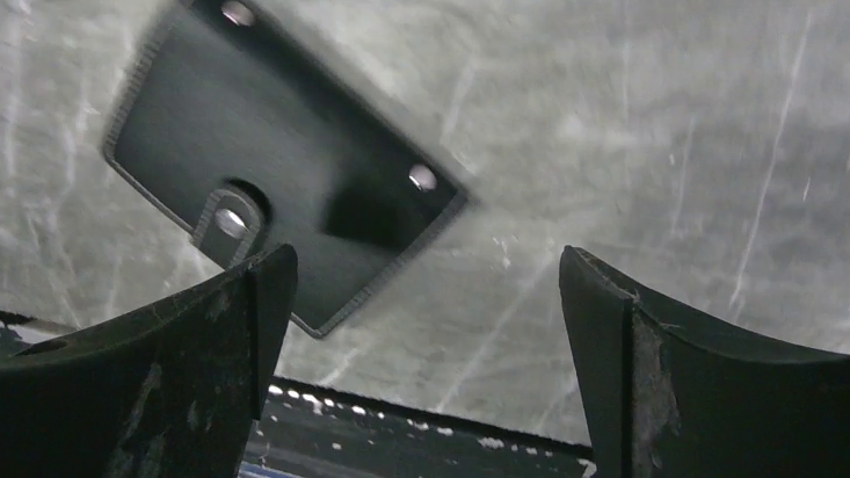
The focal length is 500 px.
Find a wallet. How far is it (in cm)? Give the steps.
Position in the image: (247, 142)
Edge pixels: (140, 47), (392, 271)
Size in the image = √((392 - 140)² + (271 - 47)²) = 337 px
Real size ≈ 11.8 cm
Distance from the camera = focal length · real size / size in the image = 500 · 11.8 / 337 = 17.5 cm
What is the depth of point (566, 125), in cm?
15.1
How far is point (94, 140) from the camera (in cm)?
19.5
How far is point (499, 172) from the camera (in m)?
0.162
